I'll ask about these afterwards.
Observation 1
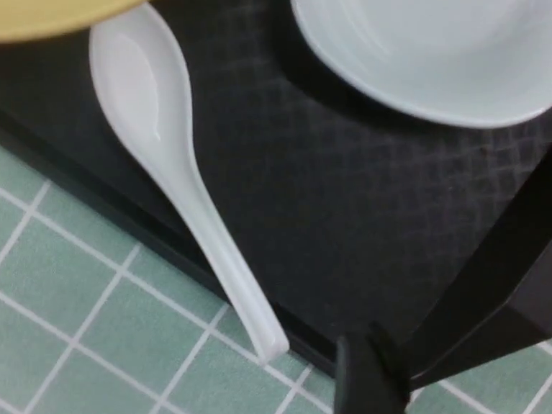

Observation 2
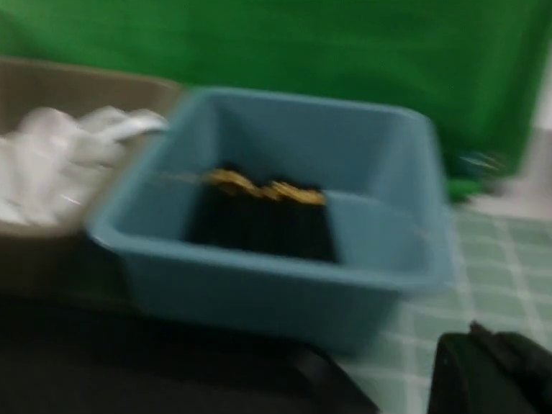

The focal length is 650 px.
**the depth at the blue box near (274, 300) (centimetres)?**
40.9 centimeters

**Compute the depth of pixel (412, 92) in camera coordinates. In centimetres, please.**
63.3 centimeters

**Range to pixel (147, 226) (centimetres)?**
47.3 centimeters

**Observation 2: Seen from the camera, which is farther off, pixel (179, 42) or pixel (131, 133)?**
Pixel (179, 42)

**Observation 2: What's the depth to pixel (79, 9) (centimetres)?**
65.5 centimeters

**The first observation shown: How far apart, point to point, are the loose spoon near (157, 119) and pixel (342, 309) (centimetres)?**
11.7 centimeters

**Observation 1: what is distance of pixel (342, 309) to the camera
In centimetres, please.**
29.4 centimeters

